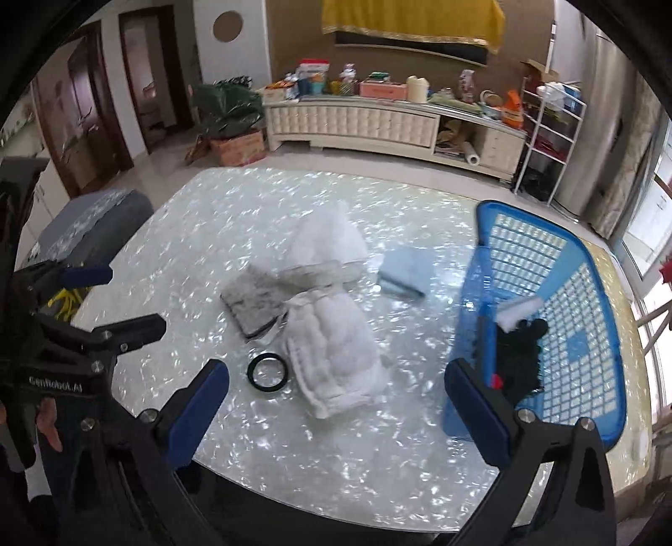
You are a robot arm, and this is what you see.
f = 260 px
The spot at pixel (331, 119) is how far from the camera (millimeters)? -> Looks like 1375 mm.
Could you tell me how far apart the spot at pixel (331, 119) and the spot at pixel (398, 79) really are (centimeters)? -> Best guess: 56.2 cm.
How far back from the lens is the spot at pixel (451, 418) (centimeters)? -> Around 20.6 cm.
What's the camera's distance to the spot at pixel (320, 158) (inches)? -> It's roughly 58.8 in from the lens.
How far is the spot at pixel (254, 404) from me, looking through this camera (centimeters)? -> It's 24.4 cm away.
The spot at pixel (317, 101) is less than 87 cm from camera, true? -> no
